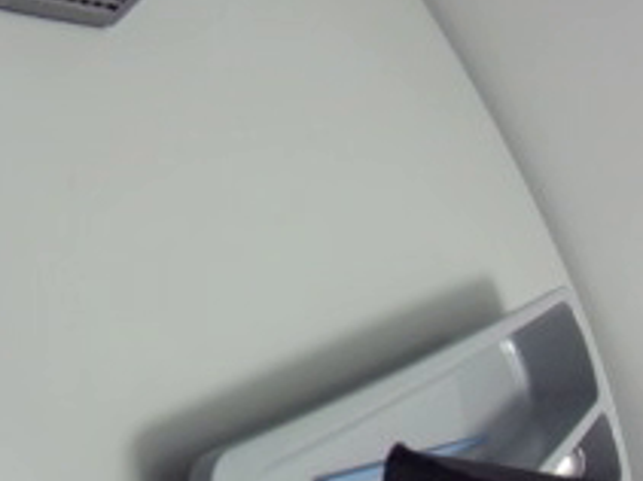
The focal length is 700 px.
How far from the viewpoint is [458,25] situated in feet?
2.326

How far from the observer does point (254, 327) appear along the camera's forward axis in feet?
0.983

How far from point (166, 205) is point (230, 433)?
0.326 feet

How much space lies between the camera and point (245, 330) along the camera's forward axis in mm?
295

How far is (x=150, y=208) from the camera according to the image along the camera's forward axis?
11.06 inches

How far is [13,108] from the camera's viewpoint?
24.5 centimetres

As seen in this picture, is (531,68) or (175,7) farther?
(531,68)

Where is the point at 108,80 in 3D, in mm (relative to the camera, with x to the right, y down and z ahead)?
(-92, -72, 292)

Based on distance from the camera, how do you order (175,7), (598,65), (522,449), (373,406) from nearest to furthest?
(373,406) < (175,7) < (522,449) < (598,65)

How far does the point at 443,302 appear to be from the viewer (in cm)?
44.9

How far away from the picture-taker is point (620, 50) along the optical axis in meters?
0.635

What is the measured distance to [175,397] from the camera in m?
0.250

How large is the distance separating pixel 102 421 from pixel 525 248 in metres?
0.479

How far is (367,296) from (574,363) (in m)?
0.197

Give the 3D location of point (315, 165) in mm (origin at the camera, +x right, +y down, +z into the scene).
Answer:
(-3, -42, 394)

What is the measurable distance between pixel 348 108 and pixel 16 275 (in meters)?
0.286

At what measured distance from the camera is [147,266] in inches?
10.49

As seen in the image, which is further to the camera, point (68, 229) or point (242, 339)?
point (242, 339)

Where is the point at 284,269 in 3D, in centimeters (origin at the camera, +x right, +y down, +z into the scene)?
(-1.7, 1.4, 33.3)

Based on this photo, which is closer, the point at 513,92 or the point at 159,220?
the point at 159,220

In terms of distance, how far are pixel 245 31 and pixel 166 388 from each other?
23.4 cm

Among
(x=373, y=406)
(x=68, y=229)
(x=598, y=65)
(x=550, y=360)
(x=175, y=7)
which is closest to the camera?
(x=68, y=229)

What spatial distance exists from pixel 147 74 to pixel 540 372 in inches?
13.74
